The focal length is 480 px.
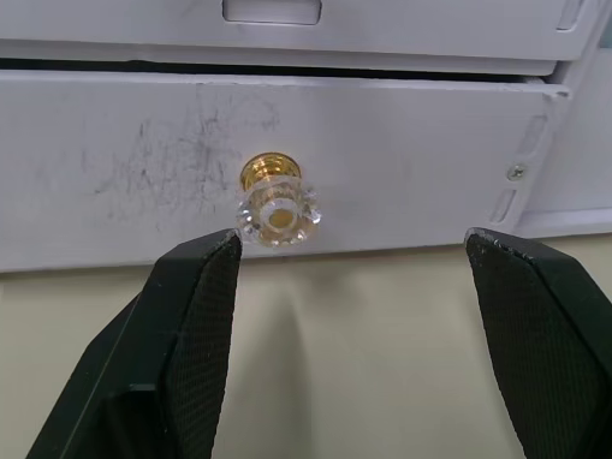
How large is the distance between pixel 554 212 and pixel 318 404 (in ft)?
0.324

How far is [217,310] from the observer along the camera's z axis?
0.078 metres

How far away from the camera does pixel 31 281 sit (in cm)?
12.1

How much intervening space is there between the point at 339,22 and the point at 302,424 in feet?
0.272

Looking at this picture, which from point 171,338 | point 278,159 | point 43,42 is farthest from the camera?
point 278,159

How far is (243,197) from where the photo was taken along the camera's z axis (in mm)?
111

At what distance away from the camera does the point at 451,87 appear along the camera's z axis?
0.106 m

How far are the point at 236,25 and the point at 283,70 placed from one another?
0.016 meters

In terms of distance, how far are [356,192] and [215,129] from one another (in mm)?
38

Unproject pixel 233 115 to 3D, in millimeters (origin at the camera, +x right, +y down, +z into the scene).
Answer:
(-15, -24, 100)

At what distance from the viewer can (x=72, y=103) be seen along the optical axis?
0.092 metres

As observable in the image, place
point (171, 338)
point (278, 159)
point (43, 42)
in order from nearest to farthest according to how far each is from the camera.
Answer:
point (171, 338), point (43, 42), point (278, 159)

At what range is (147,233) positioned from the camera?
4.49 inches

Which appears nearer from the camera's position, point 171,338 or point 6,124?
point 171,338

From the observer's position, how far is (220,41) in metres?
0.090

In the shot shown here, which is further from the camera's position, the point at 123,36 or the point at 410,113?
the point at 410,113

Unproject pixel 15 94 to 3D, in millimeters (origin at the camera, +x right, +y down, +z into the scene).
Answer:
(-55, -26, 89)

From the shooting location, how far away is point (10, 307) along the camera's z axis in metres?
0.115

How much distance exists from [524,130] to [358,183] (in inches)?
1.76

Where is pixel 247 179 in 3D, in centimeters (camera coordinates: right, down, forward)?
(-1.4, -1.2, 10.9)

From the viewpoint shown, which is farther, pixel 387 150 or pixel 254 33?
pixel 387 150

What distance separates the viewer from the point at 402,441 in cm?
9.9

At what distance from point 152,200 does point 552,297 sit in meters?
0.083
